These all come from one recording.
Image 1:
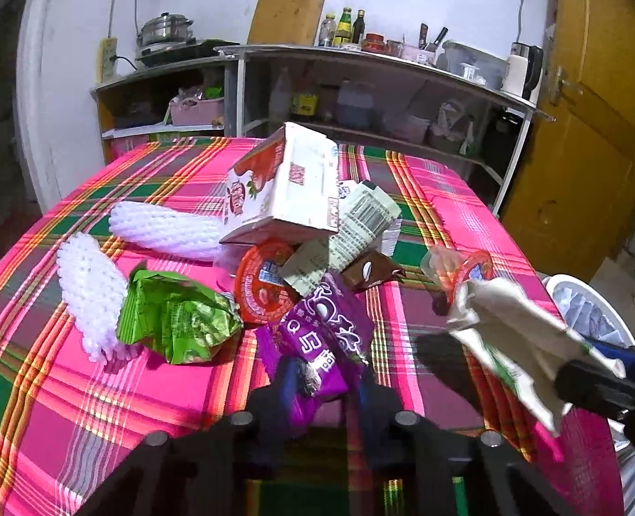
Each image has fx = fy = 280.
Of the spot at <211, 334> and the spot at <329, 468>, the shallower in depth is the spot at <329, 468>.
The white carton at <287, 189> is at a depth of 11.9cm.
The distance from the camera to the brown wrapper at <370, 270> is 17.9cm.
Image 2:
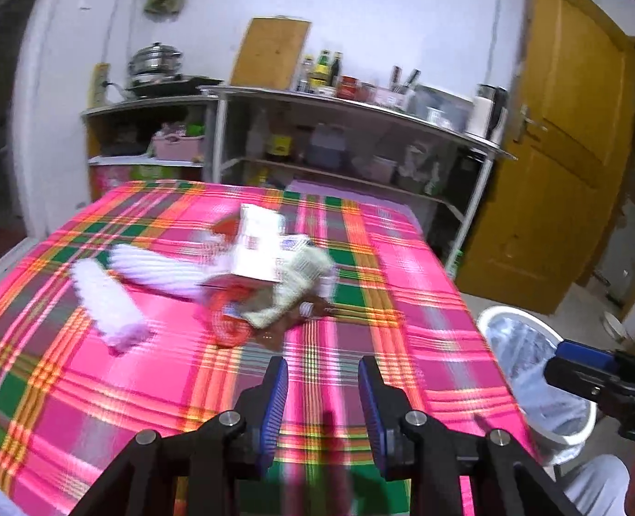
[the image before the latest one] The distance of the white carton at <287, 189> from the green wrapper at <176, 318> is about 8.2cm.
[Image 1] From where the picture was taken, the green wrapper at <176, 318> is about 12.6cm away.
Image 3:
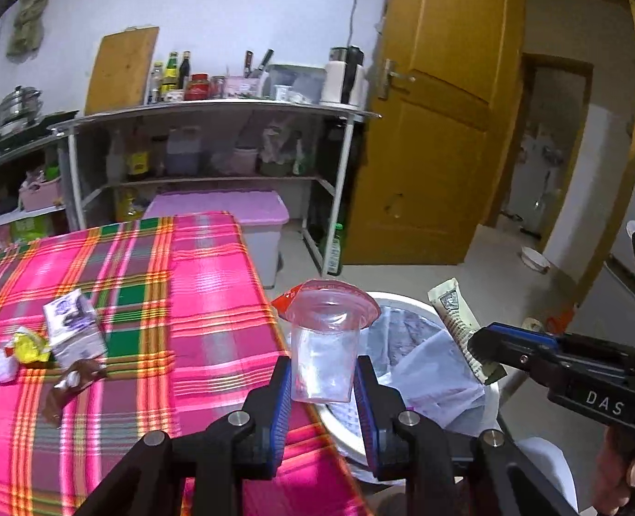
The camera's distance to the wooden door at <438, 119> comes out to 109.3cm.
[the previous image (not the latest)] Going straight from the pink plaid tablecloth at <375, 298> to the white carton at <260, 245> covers 14.9cm.
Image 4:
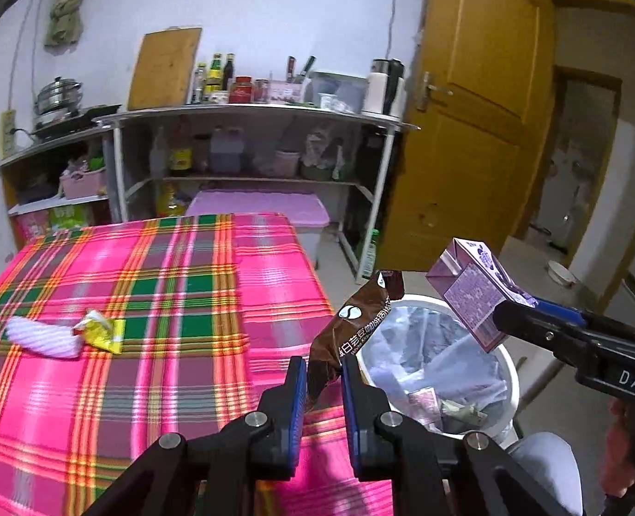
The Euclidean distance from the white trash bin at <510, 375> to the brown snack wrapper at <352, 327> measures 31.9cm.
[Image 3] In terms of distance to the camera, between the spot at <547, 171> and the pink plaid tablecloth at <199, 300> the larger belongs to the spot at <547, 171>.
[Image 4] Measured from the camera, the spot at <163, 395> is 19.4cm away.
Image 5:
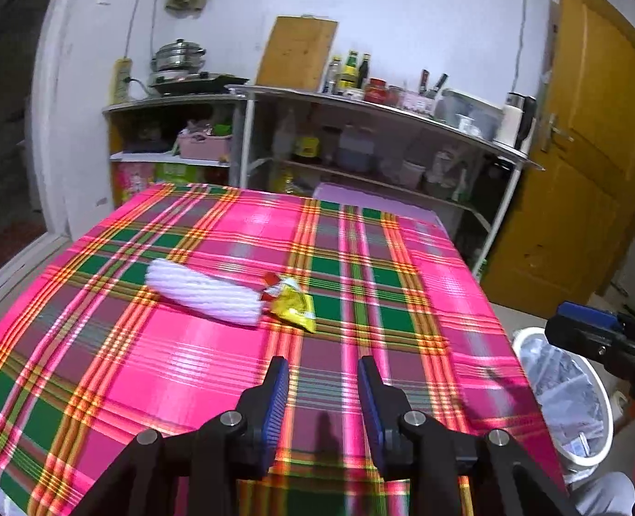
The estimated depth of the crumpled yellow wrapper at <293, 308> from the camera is 24.5cm.
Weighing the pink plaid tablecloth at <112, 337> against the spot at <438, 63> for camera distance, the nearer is the pink plaid tablecloth at <112, 337>.
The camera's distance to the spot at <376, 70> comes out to 112.0cm.
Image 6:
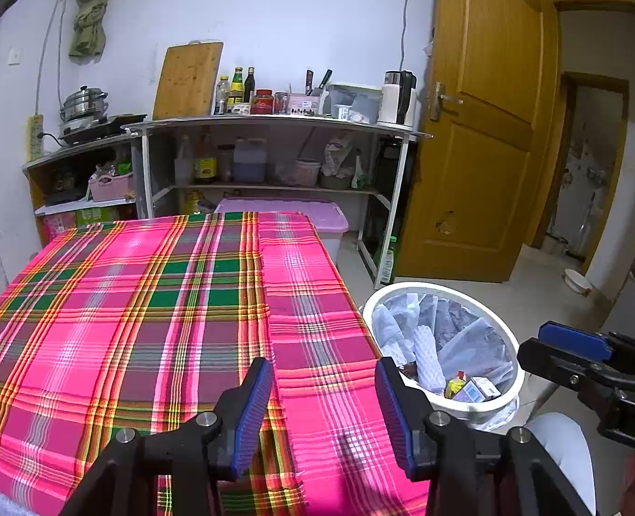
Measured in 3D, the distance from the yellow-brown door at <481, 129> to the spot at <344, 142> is 65.6cm.
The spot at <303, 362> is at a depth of 24.2cm.
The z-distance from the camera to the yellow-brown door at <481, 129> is 106.9cm.
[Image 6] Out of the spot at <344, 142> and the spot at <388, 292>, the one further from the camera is the spot at <344, 142>.
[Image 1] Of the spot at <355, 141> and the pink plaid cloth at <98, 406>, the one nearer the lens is the pink plaid cloth at <98, 406>.
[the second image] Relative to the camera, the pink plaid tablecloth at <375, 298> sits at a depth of 28.8cm.
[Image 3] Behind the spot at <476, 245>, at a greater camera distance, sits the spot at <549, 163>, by 43.2cm.
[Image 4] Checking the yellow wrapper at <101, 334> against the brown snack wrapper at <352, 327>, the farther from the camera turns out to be the yellow wrapper.
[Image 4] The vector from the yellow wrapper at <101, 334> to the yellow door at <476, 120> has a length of 144.2cm.
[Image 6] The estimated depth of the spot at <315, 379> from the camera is 22.6cm.
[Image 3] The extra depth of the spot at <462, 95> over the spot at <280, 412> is 95.8cm.
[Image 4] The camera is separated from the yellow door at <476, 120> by 104.7cm.
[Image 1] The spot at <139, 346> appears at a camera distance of 13.0cm.
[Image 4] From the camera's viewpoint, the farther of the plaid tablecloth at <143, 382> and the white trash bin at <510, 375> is the white trash bin.
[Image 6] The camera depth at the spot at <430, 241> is 132.6cm.
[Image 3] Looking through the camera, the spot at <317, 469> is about 14.8cm away.
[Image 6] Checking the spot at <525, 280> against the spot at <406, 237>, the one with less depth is the spot at <406, 237>.
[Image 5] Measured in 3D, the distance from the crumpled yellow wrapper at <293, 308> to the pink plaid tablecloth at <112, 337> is 16.9cm.
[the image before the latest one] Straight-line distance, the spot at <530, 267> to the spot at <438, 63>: 108.3cm.
